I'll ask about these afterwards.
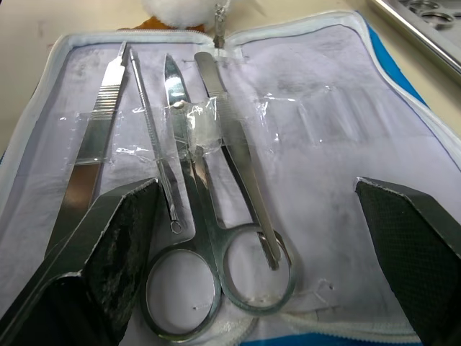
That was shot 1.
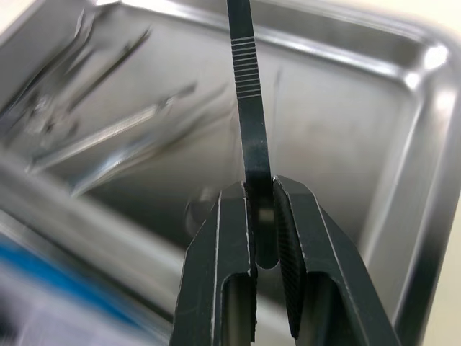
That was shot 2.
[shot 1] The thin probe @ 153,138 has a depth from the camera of 11 cm.
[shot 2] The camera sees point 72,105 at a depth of 21 cm.
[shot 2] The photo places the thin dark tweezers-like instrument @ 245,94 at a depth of 10 cm.
